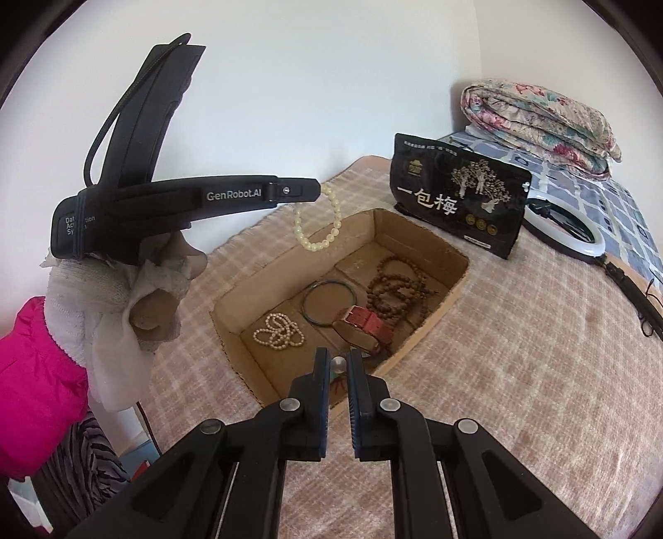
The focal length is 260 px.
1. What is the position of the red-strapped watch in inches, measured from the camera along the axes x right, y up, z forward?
1.1, -1.4, 8.9
